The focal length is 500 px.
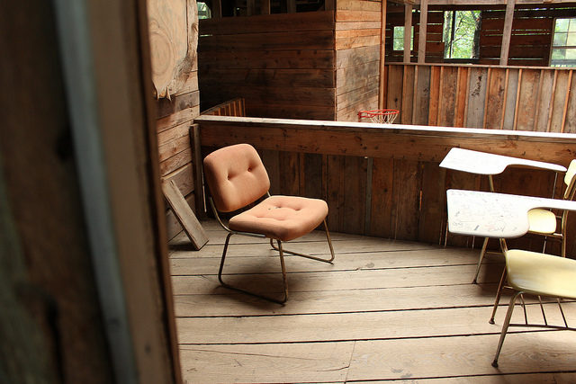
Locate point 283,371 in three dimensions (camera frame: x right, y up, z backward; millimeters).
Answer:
(-21, -759, -2111)

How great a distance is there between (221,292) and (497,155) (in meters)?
1.79

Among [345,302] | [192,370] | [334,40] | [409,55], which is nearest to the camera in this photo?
[192,370]

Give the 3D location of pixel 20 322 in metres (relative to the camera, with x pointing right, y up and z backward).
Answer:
(-0.27, -0.13, -0.50)

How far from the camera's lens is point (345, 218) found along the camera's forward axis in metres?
3.50

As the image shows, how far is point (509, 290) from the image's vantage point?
273 cm

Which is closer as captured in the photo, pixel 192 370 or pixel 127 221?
pixel 127 221

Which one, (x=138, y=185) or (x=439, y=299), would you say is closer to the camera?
(x=138, y=185)

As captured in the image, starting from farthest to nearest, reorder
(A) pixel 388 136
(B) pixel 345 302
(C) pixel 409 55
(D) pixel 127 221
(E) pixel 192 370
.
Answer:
(C) pixel 409 55 → (A) pixel 388 136 → (B) pixel 345 302 → (E) pixel 192 370 → (D) pixel 127 221

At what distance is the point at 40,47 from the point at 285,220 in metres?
2.28

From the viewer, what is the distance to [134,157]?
1.81 ft

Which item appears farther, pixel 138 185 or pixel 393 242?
pixel 393 242

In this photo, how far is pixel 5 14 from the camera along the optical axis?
0.44m

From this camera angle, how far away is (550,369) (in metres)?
2.08

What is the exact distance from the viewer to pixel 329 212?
3543 mm

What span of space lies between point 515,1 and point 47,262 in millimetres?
7692

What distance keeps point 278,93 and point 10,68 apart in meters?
4.78

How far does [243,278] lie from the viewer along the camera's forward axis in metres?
2.92

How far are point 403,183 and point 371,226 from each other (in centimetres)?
39

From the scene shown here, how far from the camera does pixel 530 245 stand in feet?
10.0

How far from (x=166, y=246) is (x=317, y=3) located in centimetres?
572

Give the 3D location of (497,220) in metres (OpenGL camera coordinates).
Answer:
(0.88, -0.12, -2.11)

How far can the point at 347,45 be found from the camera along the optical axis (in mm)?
5109
